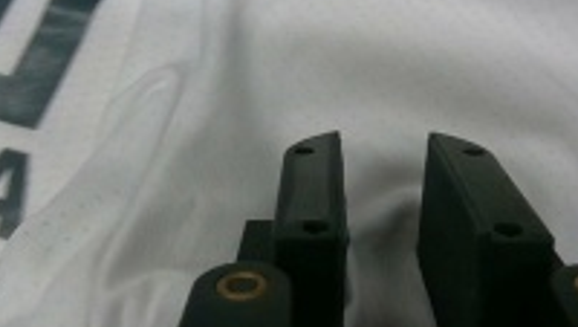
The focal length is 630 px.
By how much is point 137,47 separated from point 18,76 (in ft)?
0.080

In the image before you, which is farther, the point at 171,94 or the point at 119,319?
the point at 171,94

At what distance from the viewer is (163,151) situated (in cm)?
10.4

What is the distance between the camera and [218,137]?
0.357 feet

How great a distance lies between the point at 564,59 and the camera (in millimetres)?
115

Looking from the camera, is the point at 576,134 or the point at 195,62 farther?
the point at 195,62

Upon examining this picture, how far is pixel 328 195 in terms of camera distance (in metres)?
0.083

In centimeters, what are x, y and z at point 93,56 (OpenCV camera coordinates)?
(-4.0, -2.2, 13.1)

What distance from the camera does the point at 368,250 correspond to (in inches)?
3.95

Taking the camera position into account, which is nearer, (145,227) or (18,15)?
(145,227)

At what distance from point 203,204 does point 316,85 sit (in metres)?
0.031

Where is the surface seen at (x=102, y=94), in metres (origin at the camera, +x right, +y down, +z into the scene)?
(-0.037, -0.014, 0.128)

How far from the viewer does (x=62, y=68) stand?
0.429 feet

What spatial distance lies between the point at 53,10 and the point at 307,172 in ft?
0.259

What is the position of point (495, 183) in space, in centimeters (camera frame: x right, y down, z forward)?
(2.8, 0.3, 8.3)

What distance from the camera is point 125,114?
12.6 centimetres

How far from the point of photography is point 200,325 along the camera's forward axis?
0.064 metres

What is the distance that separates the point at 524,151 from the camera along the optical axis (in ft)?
0.354

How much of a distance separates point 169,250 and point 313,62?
1.74 inches

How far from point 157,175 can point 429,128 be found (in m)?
0.048
